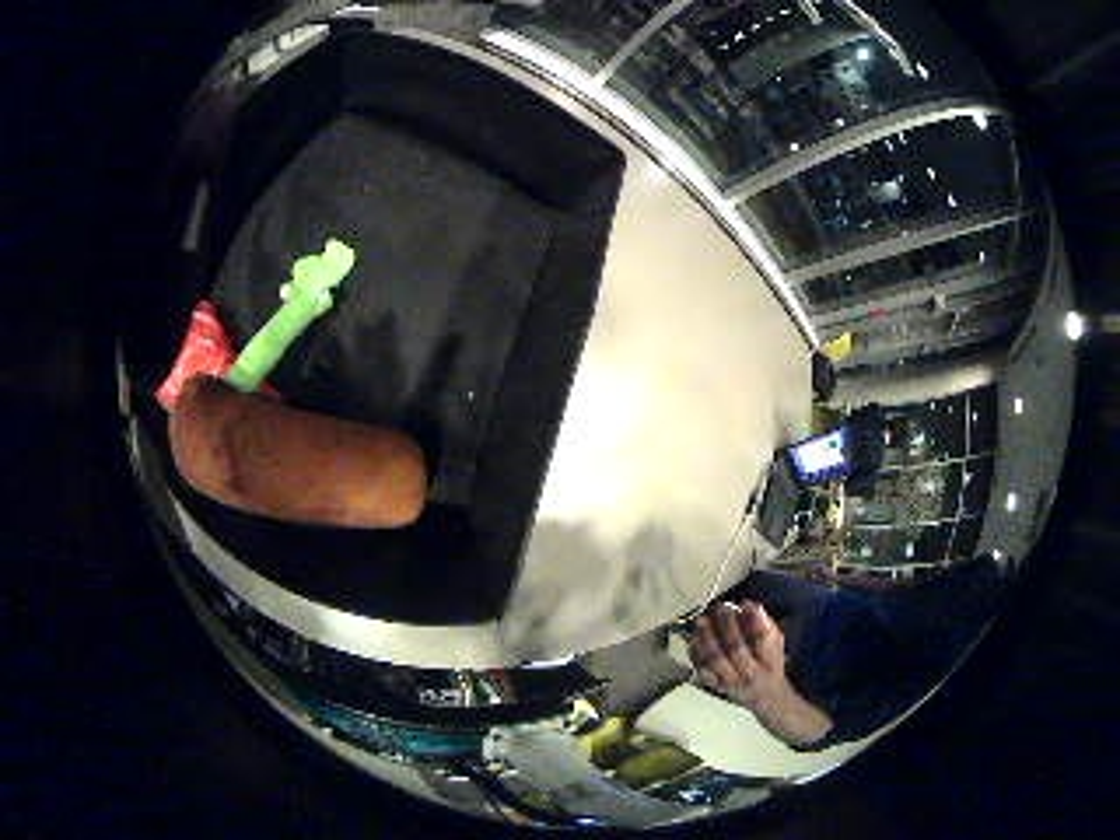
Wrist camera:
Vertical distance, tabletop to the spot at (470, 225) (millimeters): 0
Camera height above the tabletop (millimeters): 272
